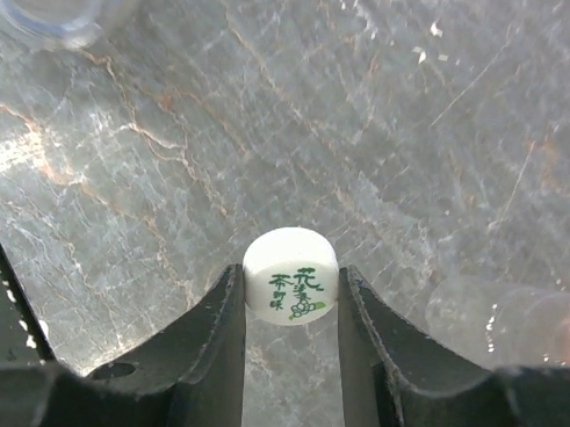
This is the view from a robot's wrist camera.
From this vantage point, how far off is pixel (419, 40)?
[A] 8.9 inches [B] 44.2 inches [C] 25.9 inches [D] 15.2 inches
[D] 15.2 inches
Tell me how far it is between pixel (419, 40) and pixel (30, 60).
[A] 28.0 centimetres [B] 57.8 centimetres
[A] 28.0 centimetres
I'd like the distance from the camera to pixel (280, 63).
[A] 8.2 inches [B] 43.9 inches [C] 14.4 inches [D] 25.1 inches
[C] 14.4 inches
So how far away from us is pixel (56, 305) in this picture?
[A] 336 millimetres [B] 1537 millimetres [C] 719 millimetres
[A] 336 millimetres
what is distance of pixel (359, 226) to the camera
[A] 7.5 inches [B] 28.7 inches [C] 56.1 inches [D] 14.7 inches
[D] 14.7 inches
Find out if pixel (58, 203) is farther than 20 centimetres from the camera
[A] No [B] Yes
[B] Yes
